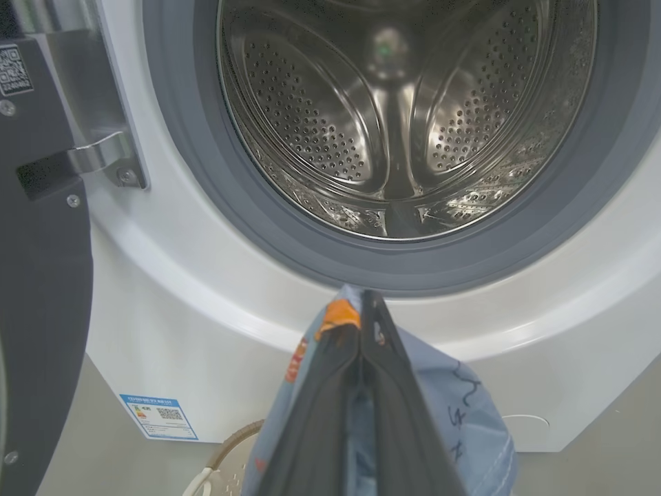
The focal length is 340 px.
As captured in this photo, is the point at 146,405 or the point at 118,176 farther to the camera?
the point at 146,405

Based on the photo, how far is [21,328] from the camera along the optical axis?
0.182 m

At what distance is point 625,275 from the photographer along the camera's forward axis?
0.256m

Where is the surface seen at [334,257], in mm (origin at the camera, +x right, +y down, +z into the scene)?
(3, 8, 295)

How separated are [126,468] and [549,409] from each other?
53.2 cm

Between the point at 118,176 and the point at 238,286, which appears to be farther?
the point at 238,286

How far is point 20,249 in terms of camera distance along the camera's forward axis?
0.571ft

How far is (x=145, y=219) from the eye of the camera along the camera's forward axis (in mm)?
267

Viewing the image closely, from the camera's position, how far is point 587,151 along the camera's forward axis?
0.220m

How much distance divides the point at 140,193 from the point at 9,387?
0.439 ft

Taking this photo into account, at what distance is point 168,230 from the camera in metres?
0.273

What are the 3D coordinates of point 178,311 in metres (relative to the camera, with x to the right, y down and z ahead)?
(-0.130, 0.054, 0.308)

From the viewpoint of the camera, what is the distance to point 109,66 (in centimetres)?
20.0

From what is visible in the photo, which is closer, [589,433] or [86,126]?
[86,126]

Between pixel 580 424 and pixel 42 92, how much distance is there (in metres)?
0.588

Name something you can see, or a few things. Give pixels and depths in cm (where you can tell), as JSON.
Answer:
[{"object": "washing machine door", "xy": [32, 289], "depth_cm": 18.6}, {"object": "drum", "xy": [397, 124]}, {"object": "gasket", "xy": [177, 138], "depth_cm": 22.7}]

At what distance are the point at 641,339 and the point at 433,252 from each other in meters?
0.222

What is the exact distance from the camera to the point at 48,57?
6.83 inches
